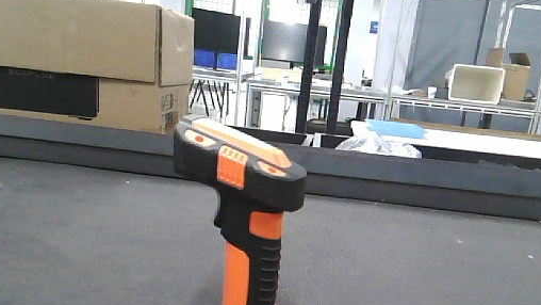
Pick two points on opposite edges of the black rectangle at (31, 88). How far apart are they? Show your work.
Actual size: about 7.1 cm
Edges: (29, 110), (33, 71)
Size in pixels = sqrt((33 - 29)^2 + (110 - 71)^2) = 39 px
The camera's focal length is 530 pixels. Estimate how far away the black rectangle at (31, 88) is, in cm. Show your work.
Depth = focal length * actual size / size in pixels = 530 * 7.1 / 39 = 96.5 cm
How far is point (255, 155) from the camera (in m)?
0.374
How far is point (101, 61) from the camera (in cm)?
93.8
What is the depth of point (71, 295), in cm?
50.3
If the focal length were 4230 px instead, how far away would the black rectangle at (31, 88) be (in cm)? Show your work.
Depth = focal length * actual size / size in pixels = 4230 * 7.1 / 39 = 770.1 cm
